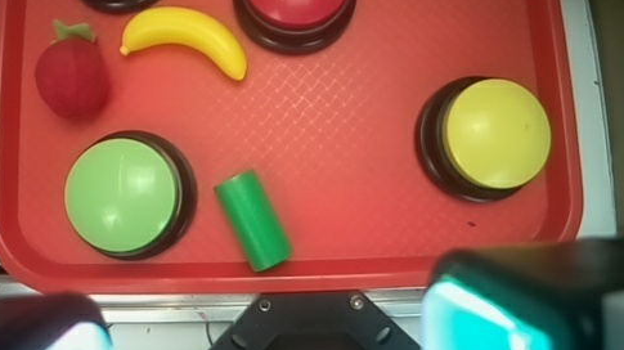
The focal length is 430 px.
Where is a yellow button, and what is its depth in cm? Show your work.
Location: (495, 124)
Edge pixels: (497, 79), (497, 188)
Size in the image = 188 - 79 = 109 px
Physical size ≈ 7.1 cm
Distance from the camera = focal length * physical size / size in the image = 430 * 7.1 / 109 = 28.0 cm
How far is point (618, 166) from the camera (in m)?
0.306
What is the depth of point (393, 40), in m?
0.309
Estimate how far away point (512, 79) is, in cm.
31.0
